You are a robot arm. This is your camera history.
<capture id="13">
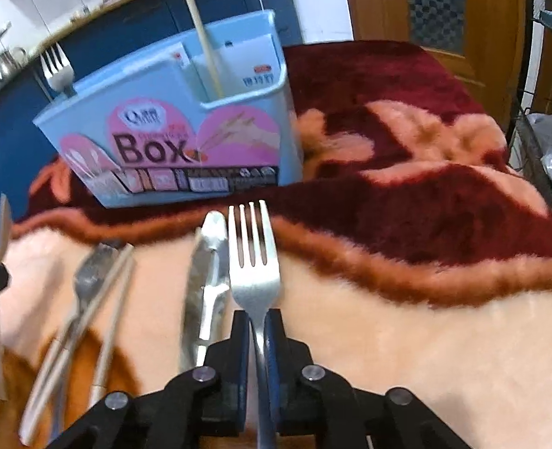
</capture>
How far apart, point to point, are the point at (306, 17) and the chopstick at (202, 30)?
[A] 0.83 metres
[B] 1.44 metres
B
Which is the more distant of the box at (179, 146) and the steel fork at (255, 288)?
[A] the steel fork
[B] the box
B
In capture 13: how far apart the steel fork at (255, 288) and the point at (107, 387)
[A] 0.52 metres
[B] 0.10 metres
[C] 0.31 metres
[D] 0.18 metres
B
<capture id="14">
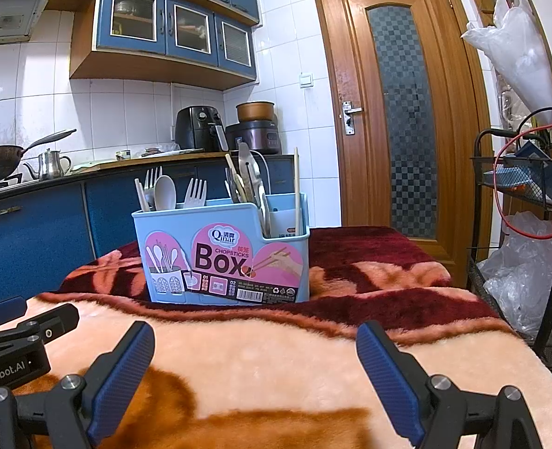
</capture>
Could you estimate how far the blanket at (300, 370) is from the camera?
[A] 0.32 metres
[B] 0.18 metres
B
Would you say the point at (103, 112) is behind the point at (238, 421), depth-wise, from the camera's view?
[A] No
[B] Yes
B
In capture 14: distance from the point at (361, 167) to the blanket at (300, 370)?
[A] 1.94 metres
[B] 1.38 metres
B
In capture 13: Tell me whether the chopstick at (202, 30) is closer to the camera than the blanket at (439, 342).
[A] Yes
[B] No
B
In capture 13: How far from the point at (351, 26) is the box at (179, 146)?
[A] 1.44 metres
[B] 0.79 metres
A
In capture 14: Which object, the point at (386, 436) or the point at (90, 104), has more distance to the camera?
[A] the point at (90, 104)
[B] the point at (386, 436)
A
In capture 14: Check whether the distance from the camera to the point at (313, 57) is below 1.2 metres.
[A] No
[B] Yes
A
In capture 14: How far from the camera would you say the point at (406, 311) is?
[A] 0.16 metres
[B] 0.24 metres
B
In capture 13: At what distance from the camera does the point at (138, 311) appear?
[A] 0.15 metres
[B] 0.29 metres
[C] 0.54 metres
A
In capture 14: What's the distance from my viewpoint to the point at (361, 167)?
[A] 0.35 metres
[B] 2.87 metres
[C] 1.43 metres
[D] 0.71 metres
C
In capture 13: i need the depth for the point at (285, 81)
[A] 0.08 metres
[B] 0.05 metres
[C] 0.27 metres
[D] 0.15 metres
D
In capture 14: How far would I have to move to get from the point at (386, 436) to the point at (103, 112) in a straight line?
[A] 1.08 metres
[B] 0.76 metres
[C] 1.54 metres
C
